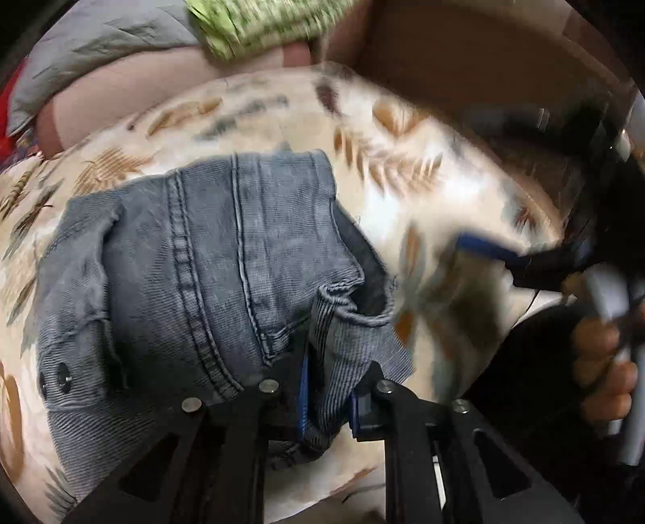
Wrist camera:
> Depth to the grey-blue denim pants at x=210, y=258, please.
Roughly 11.7 cm.
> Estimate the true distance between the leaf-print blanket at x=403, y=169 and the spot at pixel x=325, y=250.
Roughly 18.9 cm.
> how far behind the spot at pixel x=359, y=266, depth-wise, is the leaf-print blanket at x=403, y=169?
Roughly 12.0 cm.
